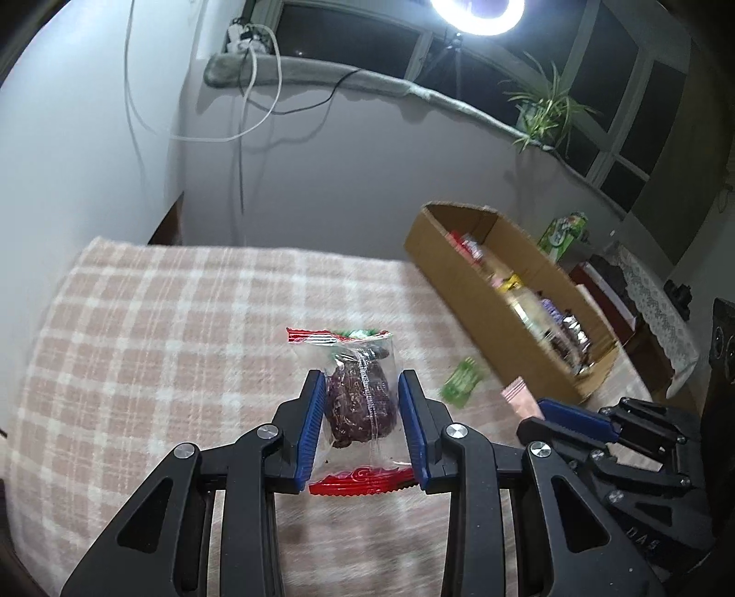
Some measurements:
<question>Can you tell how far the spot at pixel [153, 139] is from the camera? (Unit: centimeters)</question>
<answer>Roughly 31.5 cm from the viewpoint.</answer>
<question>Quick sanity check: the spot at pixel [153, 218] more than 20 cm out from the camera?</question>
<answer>yes</answer>
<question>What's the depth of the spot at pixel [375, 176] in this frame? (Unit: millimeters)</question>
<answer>It's about 610 mm away.</answer>
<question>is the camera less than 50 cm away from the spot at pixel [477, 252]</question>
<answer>yes</answer>
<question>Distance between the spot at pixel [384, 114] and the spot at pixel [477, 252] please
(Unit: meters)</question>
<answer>Estimated: 0.429 m.</answer>
